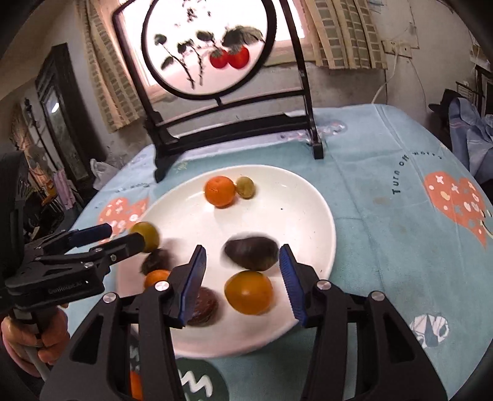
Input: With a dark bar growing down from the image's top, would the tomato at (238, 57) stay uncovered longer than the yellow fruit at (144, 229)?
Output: No
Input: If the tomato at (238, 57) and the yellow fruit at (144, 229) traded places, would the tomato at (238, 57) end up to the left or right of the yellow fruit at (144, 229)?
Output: Left
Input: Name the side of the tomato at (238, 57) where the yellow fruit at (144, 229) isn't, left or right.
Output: Right
